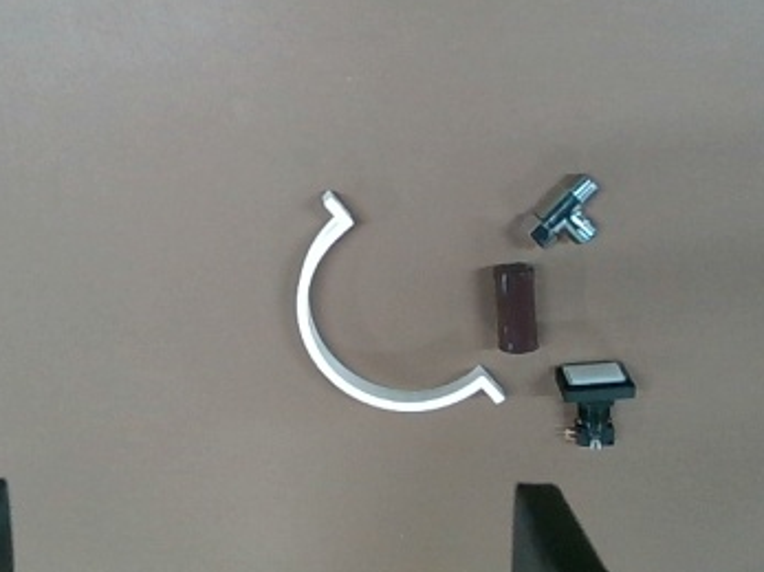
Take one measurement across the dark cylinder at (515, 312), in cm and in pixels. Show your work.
Real size ≈ 6.4 cm
Endpoints: (513, 265), (518, 353)
Apparent size = sqrt((518 - 513)^2 + (353 - 265)^2) = 88 px
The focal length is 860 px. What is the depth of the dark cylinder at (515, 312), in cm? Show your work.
Distance from the camera = focal length * real size / apparent size = 860 * 6.4 / 88 = 62.5 cm
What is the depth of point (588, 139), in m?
0.609
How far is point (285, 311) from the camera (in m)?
0.645
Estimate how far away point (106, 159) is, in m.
0.632
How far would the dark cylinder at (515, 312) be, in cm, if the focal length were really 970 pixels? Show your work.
Distance from the camera = focal length * real size / apparent size = 970 * 6.4 / 88 = 70.5 cm
